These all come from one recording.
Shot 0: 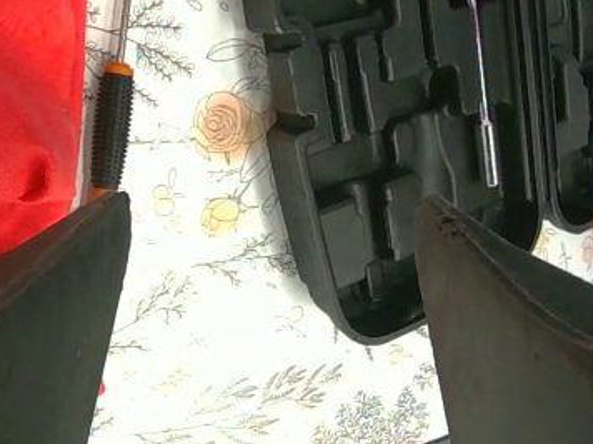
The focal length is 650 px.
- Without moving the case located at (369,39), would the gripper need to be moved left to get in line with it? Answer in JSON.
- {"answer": false}
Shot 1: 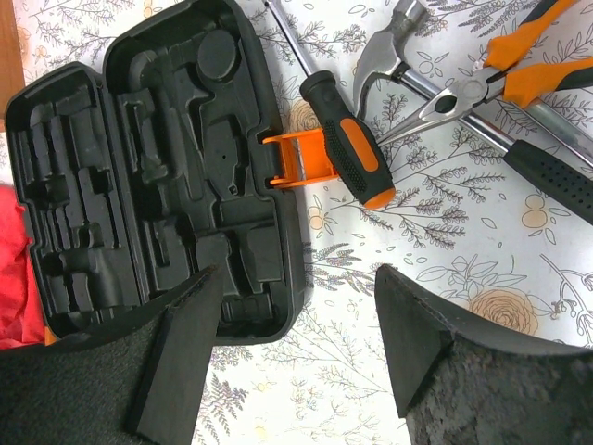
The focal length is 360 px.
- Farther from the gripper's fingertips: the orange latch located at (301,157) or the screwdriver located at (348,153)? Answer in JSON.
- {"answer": "orange latch"}
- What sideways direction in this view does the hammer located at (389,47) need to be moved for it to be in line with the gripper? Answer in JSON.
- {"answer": "left"}
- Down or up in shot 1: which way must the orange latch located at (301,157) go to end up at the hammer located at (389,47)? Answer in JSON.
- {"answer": "up"}
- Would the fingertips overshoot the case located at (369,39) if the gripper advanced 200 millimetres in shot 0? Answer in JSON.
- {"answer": true}
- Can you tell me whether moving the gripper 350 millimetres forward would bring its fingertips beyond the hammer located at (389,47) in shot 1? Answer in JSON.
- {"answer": true}
